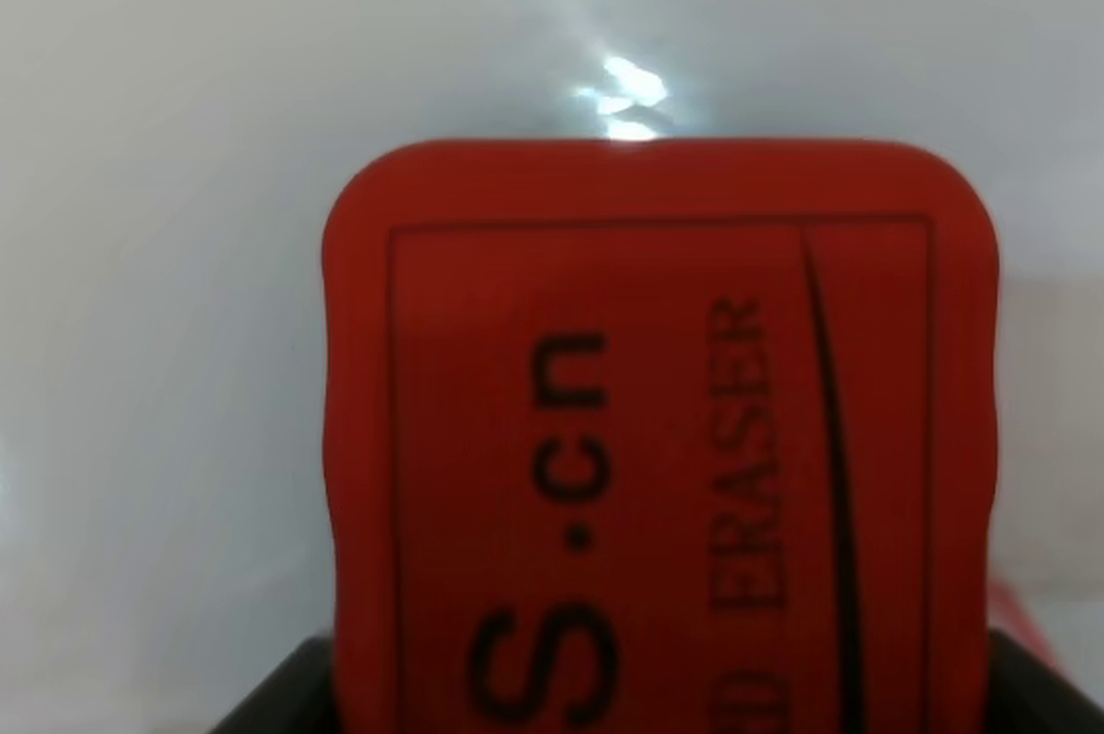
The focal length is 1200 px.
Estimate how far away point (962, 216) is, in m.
0.088
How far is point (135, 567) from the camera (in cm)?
11.7
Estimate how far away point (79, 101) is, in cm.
11.0
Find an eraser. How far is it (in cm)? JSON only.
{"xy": [648, 401], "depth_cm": 8.7}
